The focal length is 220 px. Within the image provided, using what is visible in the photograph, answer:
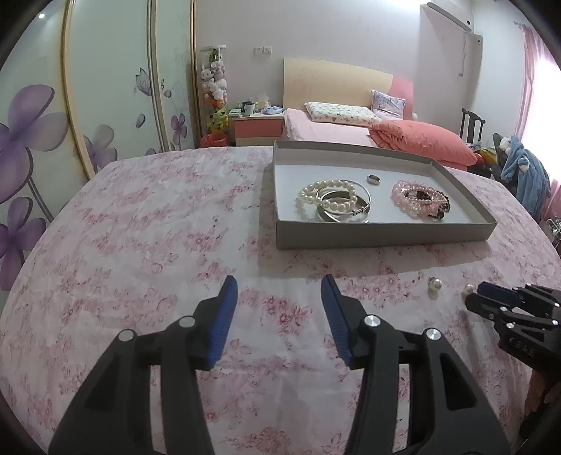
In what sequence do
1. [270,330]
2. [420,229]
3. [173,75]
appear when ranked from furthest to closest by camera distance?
[173,75], [420,229], [270,330]

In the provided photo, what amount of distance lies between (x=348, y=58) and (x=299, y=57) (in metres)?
0.511

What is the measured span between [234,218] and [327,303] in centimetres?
16.0

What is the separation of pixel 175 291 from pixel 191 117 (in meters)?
2.125

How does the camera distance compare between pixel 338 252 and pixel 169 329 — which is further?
pixel 338 252

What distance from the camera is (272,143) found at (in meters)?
1.896

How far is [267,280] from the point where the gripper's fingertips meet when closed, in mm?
48

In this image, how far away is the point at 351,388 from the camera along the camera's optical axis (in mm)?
109

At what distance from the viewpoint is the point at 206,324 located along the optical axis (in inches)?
2.97

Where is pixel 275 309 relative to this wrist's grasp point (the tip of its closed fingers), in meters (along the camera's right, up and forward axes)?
(-0.003, -0.027, 0.027)

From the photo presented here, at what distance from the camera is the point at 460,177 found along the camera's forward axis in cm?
37.8

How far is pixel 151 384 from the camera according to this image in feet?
0.330

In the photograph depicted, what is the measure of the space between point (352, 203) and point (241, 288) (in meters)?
0.157

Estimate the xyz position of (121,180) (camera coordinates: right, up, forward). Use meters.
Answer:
(-0.295, 0.089, 0.314)

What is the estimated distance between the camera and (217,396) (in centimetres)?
10.3

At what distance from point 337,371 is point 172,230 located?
21.0 centimetres

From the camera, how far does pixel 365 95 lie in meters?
1.818

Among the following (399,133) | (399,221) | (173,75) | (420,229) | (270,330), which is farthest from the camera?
(173,75)

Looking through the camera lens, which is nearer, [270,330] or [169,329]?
[169,329]

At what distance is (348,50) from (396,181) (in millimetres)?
2191

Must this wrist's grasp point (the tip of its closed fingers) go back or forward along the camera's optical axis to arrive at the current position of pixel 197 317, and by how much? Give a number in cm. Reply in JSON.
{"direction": "back", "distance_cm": 5.1}

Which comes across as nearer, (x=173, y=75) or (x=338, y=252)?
(x=338, y=252)

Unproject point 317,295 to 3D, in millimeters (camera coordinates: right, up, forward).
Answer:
(30, -55, 167)

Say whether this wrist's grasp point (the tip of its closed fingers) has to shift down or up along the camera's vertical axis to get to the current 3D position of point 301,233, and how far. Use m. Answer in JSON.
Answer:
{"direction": "up", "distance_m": 0.031}

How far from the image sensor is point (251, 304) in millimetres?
159

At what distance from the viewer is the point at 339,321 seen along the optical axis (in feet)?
0.270

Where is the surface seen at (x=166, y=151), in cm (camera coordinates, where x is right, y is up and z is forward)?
(-83.0, 56.9, 135.3)
